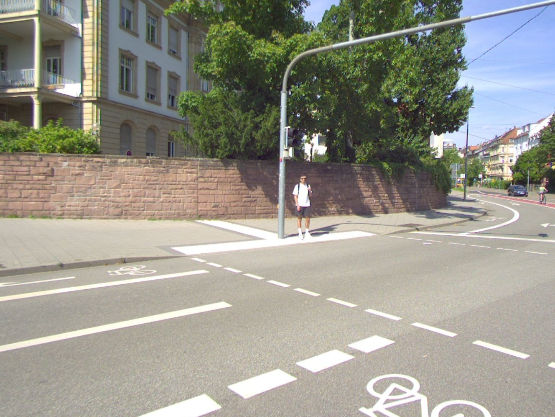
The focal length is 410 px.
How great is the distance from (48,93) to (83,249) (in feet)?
64.3

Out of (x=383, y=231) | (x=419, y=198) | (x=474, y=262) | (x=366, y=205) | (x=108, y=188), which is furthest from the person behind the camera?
(x=419, y=198)

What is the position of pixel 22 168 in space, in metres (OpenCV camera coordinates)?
(-8.90, -1.34, 14.65)

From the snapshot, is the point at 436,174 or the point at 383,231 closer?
the point at 383,231

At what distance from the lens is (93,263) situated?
26.7ft

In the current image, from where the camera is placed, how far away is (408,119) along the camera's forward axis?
1312 inches

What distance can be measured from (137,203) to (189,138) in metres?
3.05

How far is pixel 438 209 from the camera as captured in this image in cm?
2419

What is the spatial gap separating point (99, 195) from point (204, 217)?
386 cm

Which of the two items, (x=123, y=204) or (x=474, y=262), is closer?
(x=474, y=262)

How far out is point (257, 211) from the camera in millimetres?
17027

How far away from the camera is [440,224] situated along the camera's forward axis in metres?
17.0

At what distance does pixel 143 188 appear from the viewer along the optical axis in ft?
50.7

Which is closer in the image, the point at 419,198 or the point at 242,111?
the point at 242,111

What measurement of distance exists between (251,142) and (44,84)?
17.9m

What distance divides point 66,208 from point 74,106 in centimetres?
1459

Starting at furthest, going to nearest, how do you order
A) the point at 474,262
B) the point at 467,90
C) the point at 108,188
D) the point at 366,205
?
the point at 467,90 → the point at 366,205 → the point at 108,188 → the point at 474,262

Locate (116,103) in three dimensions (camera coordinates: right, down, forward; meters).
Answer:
(-10.86, -6.82, 28.02)

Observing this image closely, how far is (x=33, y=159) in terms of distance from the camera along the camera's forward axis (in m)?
14.6

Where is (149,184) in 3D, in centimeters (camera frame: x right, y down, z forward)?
(-476, -87, 1551)

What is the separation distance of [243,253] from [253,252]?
0.23 metres

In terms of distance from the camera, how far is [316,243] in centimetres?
1159

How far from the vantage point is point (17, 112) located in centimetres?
2819
